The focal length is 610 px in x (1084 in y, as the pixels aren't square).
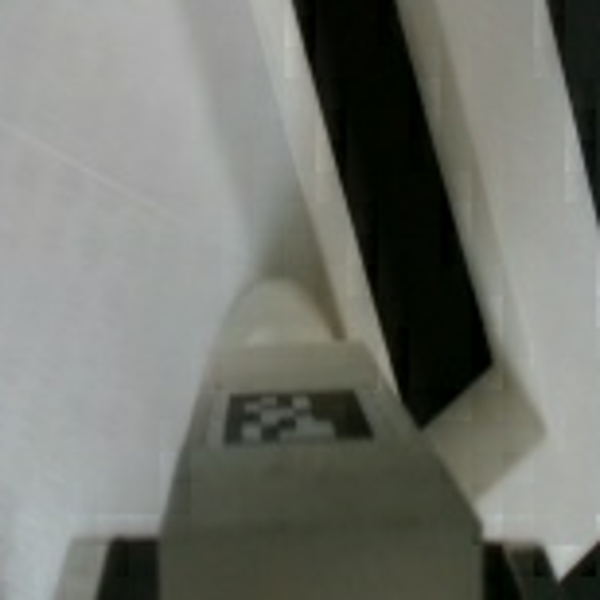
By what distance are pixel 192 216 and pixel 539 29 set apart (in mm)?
82

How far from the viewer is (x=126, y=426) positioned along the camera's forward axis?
157 mm

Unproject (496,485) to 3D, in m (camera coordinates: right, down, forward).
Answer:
(0.043, 0.023, 0.141)

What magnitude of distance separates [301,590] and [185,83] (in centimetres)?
10.2

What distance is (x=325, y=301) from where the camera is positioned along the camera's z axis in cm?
16.0

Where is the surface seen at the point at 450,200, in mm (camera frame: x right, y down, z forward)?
(38, -14, 159)

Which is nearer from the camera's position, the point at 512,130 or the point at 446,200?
the point at 512,130

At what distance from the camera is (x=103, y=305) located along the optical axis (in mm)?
152

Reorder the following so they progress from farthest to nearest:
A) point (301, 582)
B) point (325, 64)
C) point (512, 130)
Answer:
point (325, 64)
point (512, 130)
point (301, 582)

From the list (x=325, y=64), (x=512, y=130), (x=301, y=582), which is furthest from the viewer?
(x=325, y=64)

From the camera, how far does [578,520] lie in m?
0.145

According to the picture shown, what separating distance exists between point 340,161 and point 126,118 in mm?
53

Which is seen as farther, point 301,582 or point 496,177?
point 496,177

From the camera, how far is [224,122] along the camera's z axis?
0.150 metres

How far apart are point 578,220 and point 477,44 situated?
0.103ft

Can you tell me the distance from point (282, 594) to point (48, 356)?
11.1 centimetres

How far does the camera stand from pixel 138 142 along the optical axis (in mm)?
148

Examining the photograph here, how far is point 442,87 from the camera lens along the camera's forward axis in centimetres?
13.4

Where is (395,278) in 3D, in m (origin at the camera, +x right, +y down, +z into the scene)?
(0.025, -0.003, 0.161)

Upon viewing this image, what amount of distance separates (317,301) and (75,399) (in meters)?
0.063

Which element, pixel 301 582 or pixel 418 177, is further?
pixel 418 177

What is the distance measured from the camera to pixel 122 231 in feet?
0.494

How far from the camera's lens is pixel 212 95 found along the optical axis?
14.9 cm
